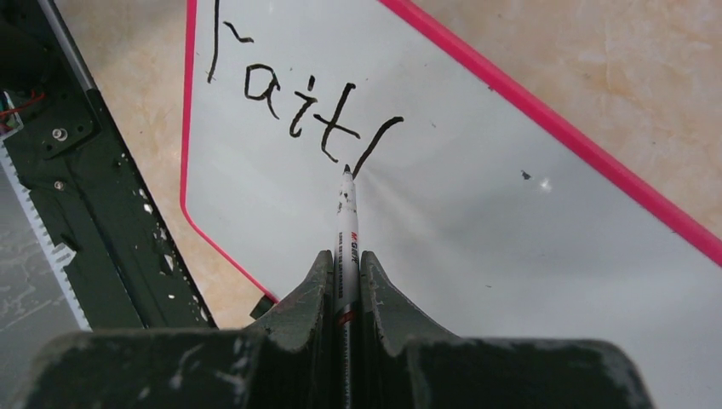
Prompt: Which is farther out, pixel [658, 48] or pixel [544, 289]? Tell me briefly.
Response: That would be pixel [658, 48].

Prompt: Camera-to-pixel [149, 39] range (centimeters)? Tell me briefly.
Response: Somewhere near 38.9 cm.

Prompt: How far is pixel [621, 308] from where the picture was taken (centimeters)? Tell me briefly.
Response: The depth is 15.6 cm.

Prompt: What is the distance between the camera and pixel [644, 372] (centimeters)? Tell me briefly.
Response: 16.8 cm, roughly.

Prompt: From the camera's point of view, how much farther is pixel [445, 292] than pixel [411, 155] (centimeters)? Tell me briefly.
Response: It's 3.8 cm deeper.

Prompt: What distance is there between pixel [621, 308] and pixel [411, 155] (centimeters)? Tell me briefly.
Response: It comes to 11.3 cm.

